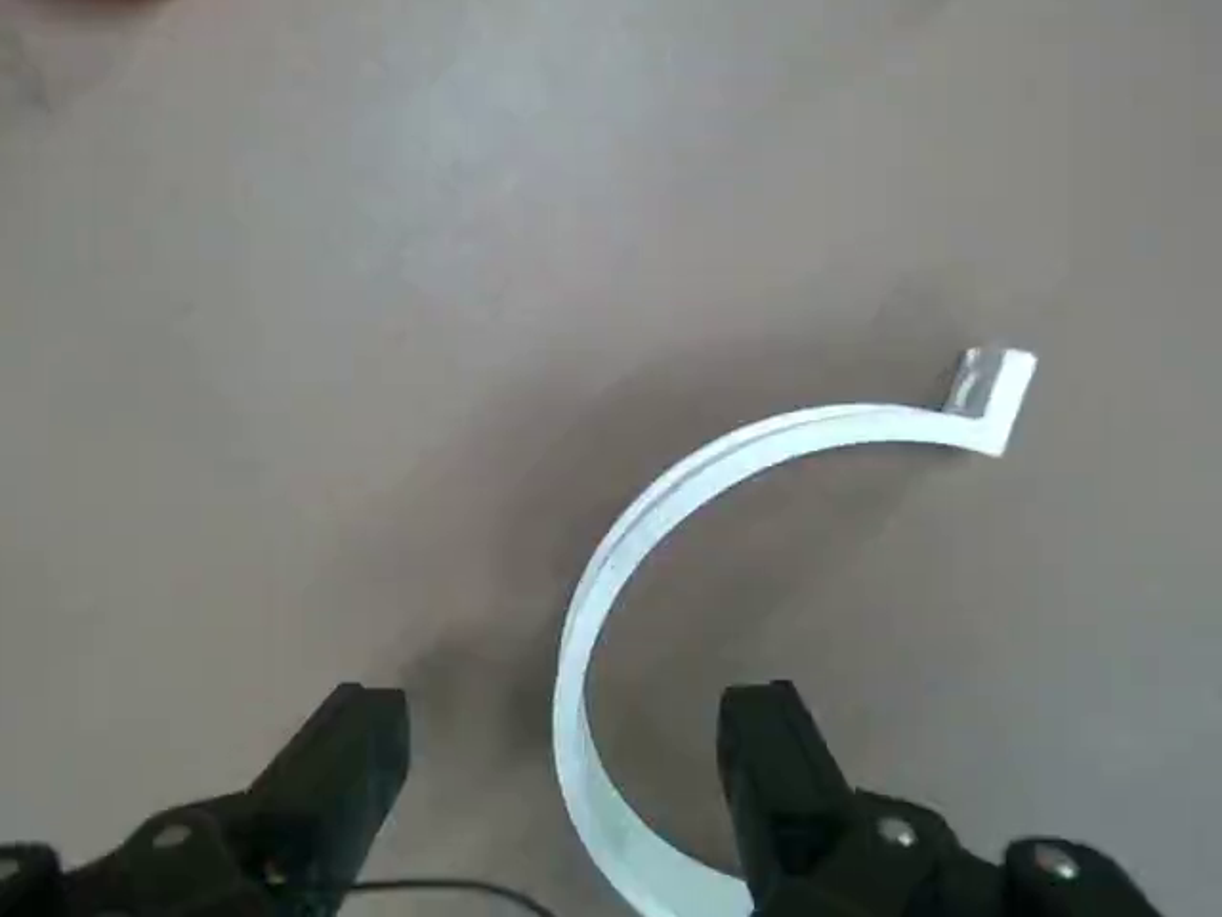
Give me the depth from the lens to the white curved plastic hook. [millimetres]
205

